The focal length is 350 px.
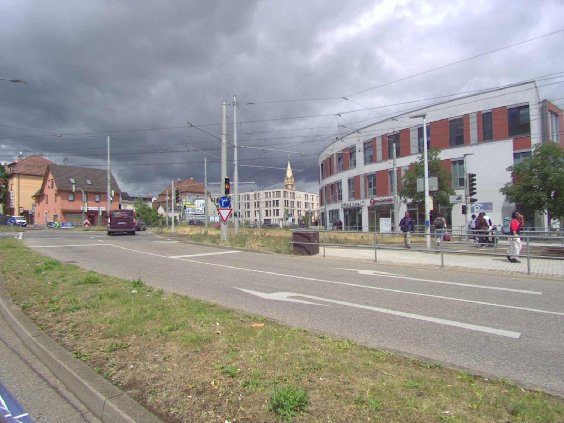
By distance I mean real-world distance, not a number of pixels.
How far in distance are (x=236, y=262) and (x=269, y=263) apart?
3.56ft

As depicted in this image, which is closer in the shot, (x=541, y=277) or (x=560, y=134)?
(x=541, y=277)

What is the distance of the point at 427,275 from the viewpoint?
28.3 feet

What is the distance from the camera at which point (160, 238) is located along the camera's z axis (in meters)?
22.2

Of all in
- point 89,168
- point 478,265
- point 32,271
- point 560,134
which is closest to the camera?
point 32,271

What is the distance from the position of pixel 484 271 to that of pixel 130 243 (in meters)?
15.9

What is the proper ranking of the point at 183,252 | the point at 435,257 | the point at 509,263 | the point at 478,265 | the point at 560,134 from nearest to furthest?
the point at 478,265 < the point at 509,263 < the point at 435,257 < the point at 183,252 < the point at 560,134

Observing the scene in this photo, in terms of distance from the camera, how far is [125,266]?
9987 mm

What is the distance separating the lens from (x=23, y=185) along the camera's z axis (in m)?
74.1

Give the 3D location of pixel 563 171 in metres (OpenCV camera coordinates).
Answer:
(21.10, -2.94, 27.07)

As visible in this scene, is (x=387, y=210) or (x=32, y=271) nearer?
(x=32, y=271)

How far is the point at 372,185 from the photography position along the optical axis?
4260 cm

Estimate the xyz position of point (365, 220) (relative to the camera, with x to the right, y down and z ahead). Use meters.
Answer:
(10.18, 1.02, 43.52)

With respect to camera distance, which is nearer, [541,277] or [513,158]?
[541,277]

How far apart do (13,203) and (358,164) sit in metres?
72.9

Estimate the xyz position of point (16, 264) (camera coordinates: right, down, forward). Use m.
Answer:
(-6.83, 1.32, 8.82)

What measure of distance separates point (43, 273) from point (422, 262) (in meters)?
9.97

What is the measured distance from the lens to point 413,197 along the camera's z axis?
31798 millimetres

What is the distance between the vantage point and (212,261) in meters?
11.3

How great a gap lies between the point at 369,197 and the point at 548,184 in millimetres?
18756

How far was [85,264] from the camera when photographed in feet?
33.0

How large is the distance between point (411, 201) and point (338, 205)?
503 inches

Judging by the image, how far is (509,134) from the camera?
31.8 metres
